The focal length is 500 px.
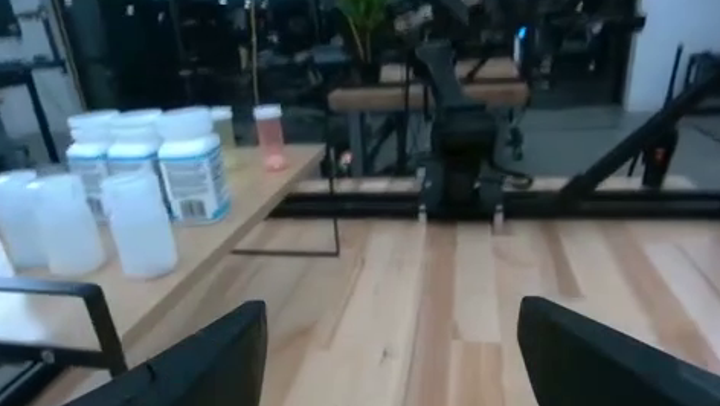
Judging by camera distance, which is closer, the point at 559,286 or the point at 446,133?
the point at 559,286

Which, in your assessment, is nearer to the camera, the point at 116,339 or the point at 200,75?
the point at 116,339

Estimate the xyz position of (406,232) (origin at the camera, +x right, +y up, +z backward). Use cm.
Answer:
(6.5, -4.3, -69.9)

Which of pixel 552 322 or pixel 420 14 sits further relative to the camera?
pixel 420 14

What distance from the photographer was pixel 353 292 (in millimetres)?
555

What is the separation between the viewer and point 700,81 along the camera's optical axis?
2.020 feet

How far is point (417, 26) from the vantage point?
1.830 ft

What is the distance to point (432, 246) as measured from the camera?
649mm

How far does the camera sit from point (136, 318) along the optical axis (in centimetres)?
25.8

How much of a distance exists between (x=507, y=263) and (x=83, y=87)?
4422 millimetres

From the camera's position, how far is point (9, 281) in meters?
0.235

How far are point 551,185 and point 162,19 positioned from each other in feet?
12.335

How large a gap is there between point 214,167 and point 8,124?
3.972 metres

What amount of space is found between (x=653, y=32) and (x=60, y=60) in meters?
4.414

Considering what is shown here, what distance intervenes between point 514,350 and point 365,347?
5.31 inches

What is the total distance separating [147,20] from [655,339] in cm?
415.9

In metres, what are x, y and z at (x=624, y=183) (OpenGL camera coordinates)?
(0.429, 0.030, -0.813)

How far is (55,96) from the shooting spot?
3708mm

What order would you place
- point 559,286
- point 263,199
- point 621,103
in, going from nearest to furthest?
point 263,199, point 559,286, point 621,103

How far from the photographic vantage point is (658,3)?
3444mm

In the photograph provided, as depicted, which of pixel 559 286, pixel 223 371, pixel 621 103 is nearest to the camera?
pixel 223 371

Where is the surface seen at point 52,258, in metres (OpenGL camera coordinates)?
(-0.193, -0.035, -0.302)

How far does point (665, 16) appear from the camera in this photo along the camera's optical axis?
3.453 metres
